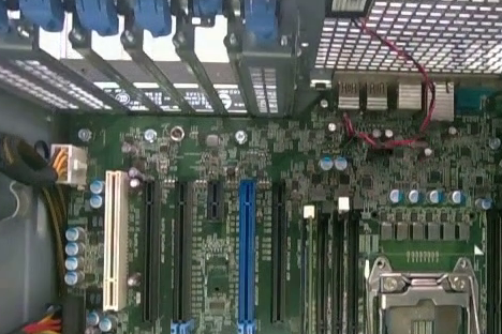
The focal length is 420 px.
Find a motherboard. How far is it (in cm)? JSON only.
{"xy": [245, 245], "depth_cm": 27.0}
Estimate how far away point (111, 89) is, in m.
0.223
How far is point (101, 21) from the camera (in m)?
0.157
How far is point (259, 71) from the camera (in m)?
0.190
